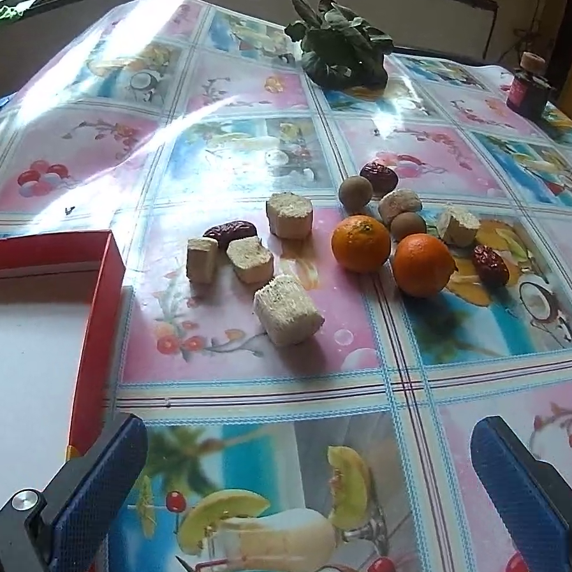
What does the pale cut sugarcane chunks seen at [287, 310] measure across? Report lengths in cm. 2.6 cm wide.
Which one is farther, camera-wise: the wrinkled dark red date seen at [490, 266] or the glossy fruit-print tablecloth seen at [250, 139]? The glossy fruit-print tablecloth is more distant.
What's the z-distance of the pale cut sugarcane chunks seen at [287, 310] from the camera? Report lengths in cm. 17.6 cm, roughly.
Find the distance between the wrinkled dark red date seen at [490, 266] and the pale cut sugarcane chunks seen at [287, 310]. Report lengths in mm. Best guess: 133 mm.
